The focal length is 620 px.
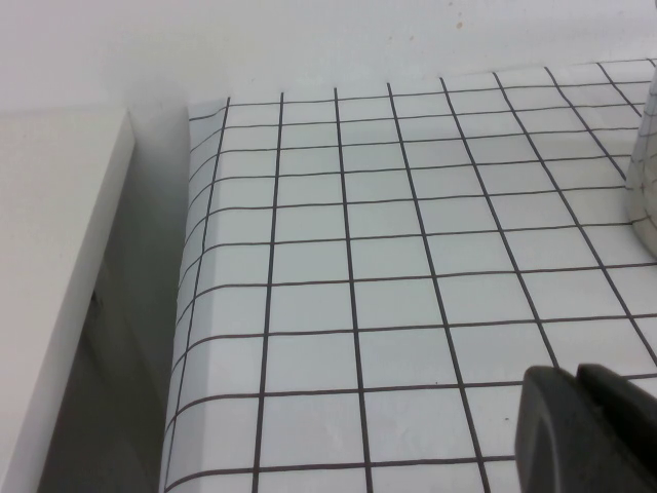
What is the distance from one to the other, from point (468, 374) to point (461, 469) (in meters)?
0.054

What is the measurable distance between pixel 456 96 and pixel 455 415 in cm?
32.7

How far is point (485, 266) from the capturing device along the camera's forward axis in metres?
0.382

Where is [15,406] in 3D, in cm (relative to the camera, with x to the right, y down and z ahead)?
(-15.7, 7.7, 31.8)

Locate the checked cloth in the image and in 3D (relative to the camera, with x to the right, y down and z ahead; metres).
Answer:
[339, 257], at (0.009, 0.002, 0.394)

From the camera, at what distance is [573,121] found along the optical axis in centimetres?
50.2

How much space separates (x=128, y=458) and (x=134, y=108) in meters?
0.394

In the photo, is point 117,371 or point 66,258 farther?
point 117,371

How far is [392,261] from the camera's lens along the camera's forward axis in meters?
0.389

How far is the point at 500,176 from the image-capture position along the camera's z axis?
0.451 meters

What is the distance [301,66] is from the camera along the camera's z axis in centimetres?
54.7

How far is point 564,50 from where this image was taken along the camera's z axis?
0.565 m

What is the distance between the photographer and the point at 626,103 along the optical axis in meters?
0.522

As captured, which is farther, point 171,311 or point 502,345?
point 171,311

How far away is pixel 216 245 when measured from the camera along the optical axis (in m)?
0.410

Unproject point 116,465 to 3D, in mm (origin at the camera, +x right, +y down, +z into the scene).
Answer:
(-235, 238, 705)

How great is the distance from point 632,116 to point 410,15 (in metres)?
0.200

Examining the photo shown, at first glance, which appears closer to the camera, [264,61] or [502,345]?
[502,345]
